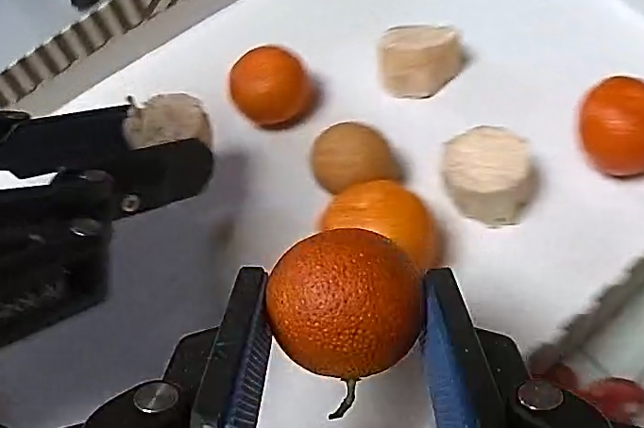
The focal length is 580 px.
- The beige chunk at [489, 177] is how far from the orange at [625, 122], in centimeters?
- That's roughly 4.7 cm.
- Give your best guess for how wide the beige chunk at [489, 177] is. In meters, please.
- roughly 0.029 m
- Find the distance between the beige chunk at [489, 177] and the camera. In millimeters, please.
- Looks like 170 mm.
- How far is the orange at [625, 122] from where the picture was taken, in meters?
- The depth is 0.165 m.
